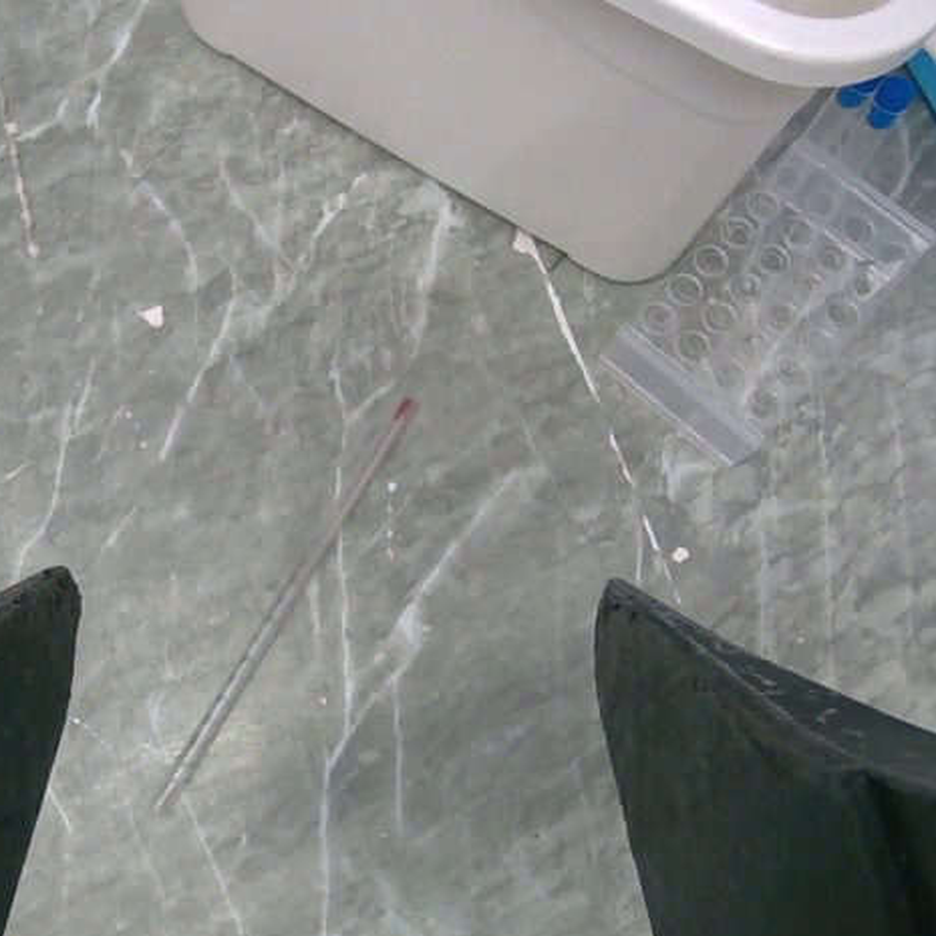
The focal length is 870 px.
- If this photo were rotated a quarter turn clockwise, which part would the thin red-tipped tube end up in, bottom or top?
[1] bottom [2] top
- 2
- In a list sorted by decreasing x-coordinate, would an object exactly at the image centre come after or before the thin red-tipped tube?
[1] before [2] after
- 1
